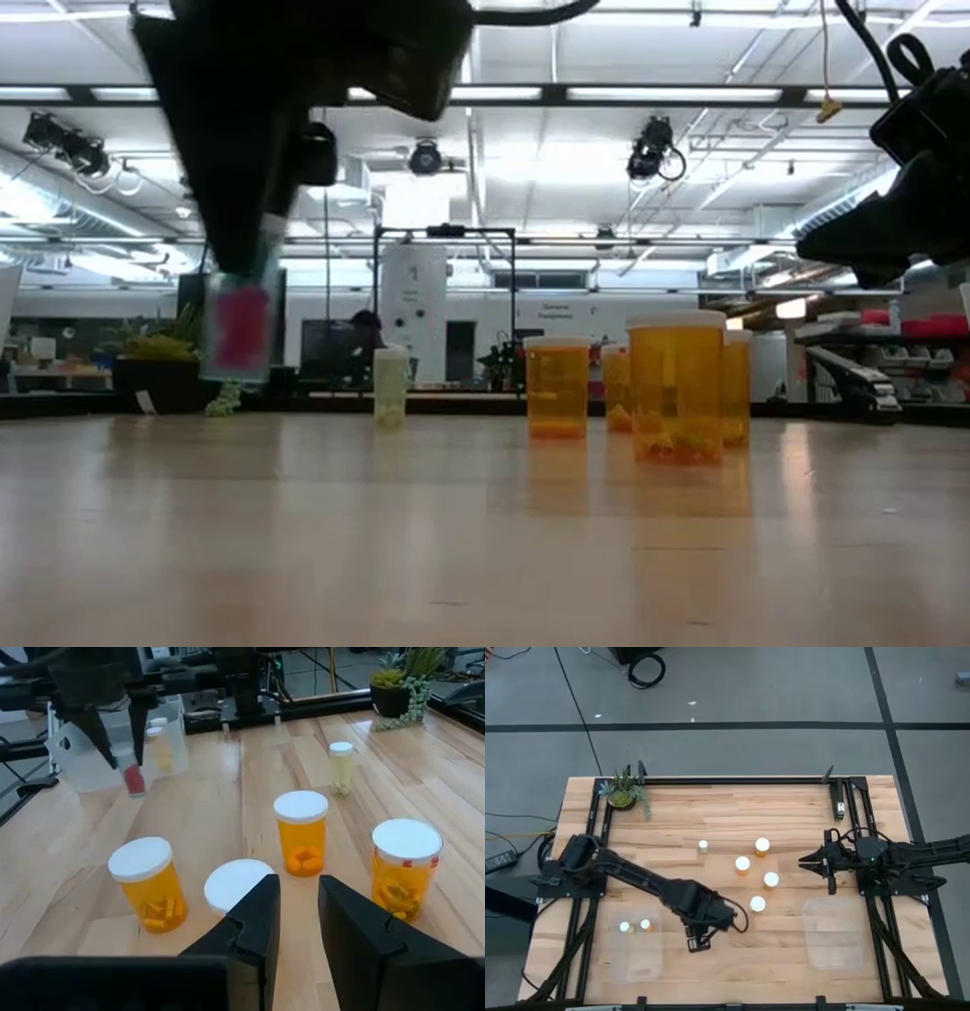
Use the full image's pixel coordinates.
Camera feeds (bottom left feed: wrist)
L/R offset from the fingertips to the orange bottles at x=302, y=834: 0.016 meters right.
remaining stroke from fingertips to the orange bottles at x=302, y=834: 0.157 meters.
